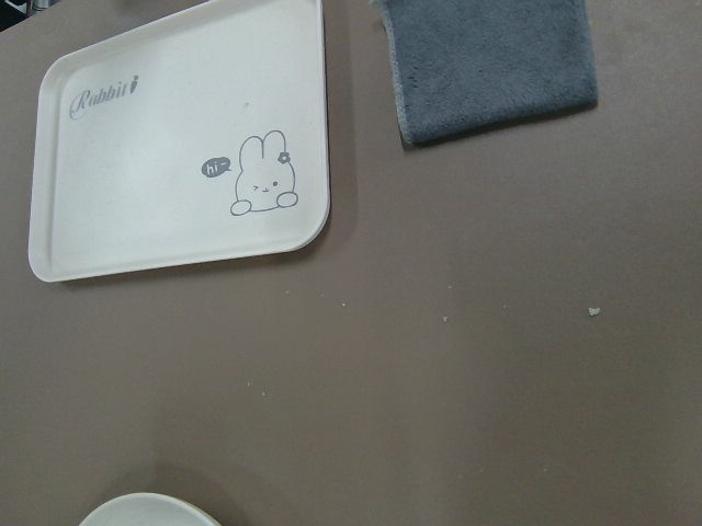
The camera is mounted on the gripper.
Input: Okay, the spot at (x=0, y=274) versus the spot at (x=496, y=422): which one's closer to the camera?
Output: spot at (x=496, y=422)
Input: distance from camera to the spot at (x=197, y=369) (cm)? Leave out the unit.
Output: 39.4
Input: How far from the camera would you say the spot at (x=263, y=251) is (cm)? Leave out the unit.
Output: 37.4
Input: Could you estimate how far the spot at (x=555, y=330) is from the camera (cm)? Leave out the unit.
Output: 29.8
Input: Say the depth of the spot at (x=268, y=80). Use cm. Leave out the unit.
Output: 40.6
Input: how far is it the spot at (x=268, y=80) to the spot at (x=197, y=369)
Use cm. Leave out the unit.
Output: 23.6
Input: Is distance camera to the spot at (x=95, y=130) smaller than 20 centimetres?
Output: No
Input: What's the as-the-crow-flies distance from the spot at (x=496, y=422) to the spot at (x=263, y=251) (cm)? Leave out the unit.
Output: 19.6
